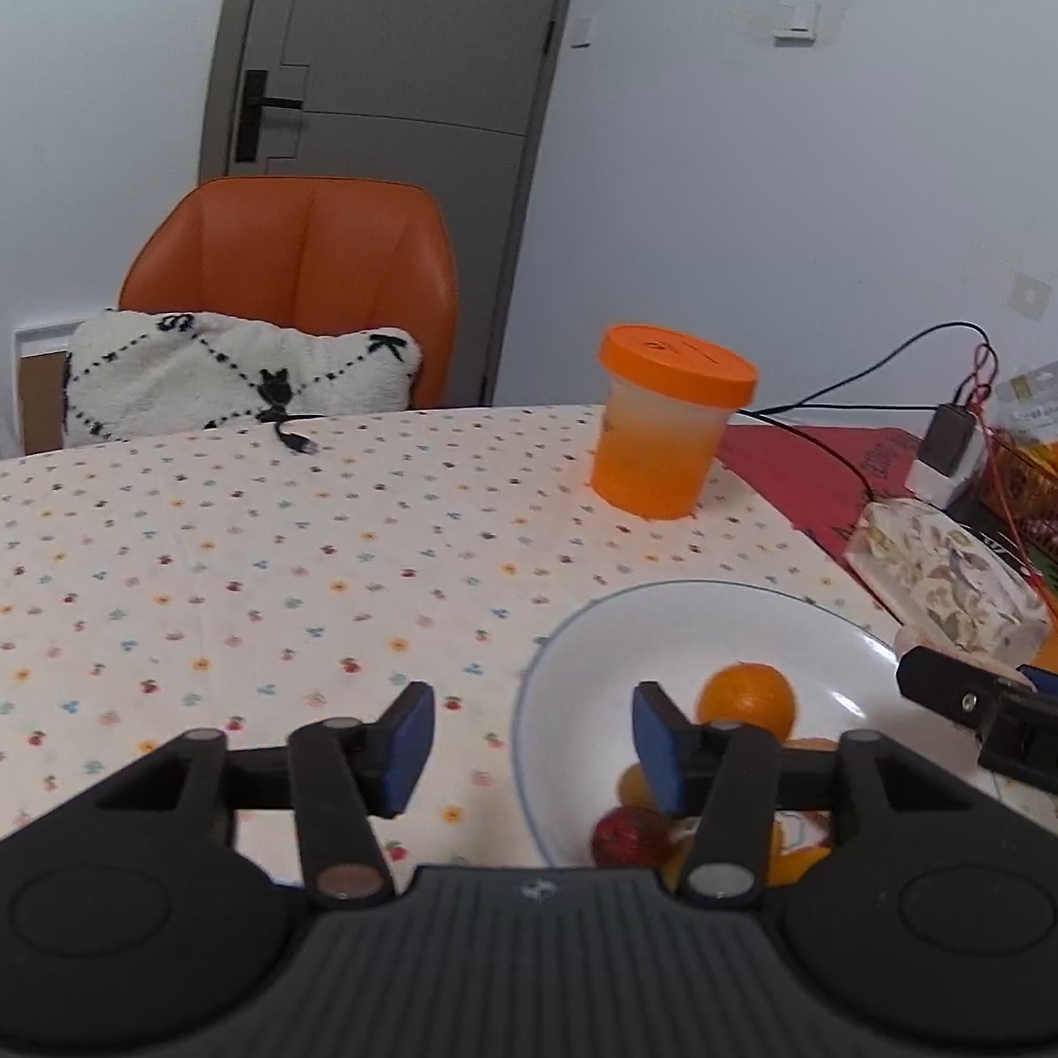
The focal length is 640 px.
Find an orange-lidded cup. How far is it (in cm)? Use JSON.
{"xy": [667, 421], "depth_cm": 36.8}
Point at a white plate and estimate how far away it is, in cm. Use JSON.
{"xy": [679, 608], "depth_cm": 27.5}
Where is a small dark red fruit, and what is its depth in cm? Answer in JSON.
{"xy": [628, 835], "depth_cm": 18.0}
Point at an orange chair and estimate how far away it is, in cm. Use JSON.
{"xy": [297, 276], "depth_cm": 76.7}
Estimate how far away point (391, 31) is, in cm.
111.7
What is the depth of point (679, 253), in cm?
113.3
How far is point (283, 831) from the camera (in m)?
0.19
